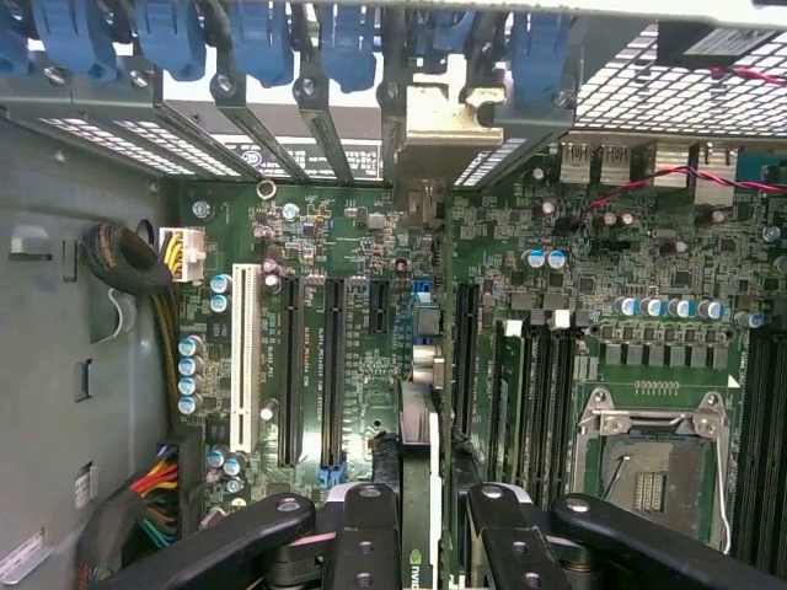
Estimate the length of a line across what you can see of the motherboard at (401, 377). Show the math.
True span ≈ 27.2 cm
Opposite edges: (182, 377), (747, 377)
Span in the image = 747 − 182 = 565 px
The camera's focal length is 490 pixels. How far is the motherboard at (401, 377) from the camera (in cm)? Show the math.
Distance from the camera = focal length × true span ÷ span in the image = 490 × 27.2 ÷ 565 = 23.6 cm
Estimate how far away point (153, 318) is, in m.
0.219
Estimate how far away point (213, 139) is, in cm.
15.4
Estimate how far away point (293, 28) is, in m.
0.109
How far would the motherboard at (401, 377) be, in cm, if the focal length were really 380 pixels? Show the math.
Distance from the camera = focal length × true span ÷ span in the image = 380 × 27.2 ÷ 565 = 18.3 cm
